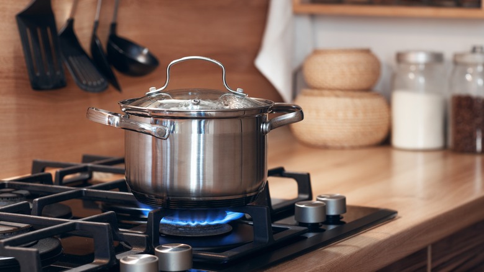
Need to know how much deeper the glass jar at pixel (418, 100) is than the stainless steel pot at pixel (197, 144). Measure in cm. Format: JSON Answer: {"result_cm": 108}
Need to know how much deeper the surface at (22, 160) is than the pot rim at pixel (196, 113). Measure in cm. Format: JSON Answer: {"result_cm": 57}
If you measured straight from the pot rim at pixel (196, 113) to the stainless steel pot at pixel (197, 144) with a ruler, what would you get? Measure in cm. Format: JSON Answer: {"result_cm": 4}
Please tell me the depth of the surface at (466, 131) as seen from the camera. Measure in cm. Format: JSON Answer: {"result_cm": 254}
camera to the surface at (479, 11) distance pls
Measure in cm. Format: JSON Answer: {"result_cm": 247}
